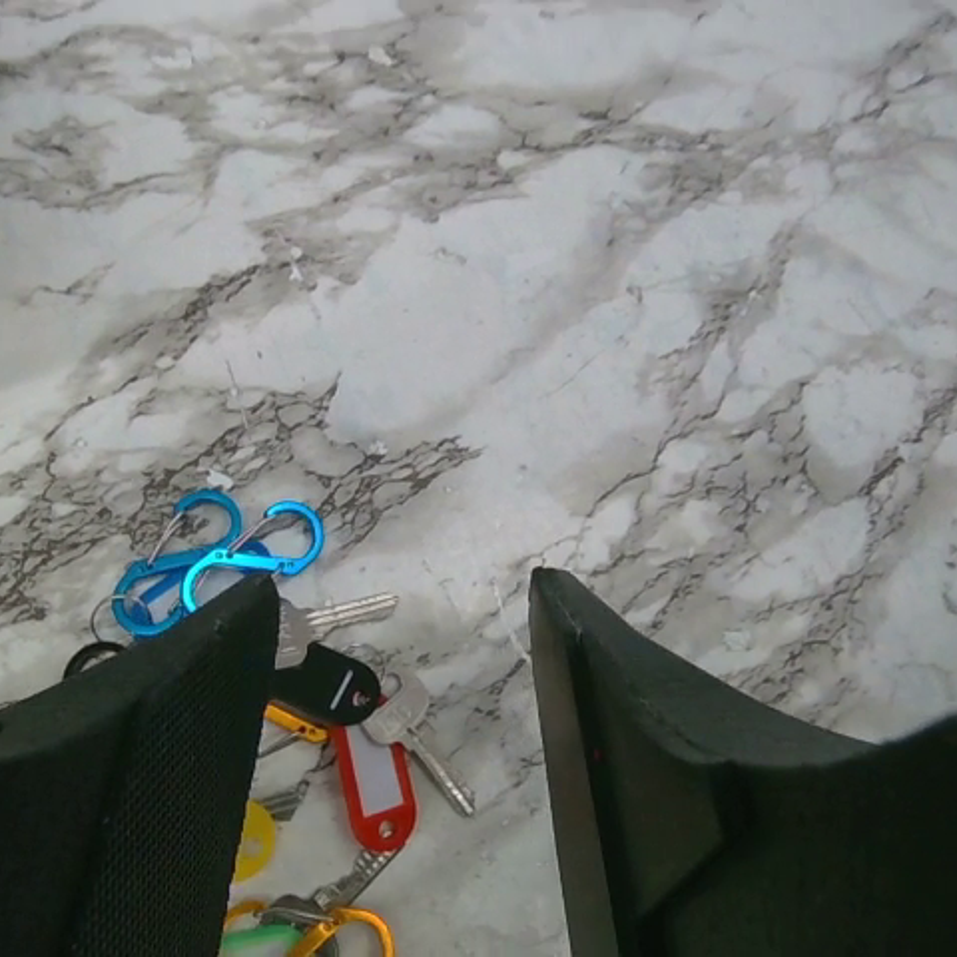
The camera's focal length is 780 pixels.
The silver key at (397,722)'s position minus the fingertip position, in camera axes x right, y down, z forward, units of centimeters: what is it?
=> -0.7, 5.5, 9.6
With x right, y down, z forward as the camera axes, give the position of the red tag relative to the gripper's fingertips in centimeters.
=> -1.3, 6.7, 9.0
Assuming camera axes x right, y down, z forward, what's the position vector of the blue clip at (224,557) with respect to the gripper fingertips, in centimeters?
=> -6.2, 0.3, 10.0
